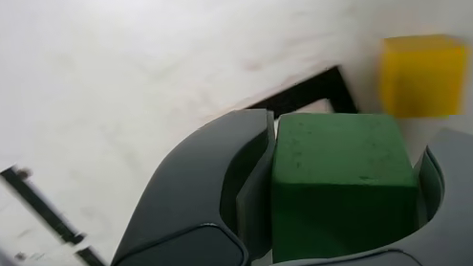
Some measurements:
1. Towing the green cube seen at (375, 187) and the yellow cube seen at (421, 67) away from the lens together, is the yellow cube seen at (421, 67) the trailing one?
no
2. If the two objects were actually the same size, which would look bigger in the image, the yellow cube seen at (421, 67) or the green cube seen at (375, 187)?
the green cube
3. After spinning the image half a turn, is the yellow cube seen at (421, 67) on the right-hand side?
no
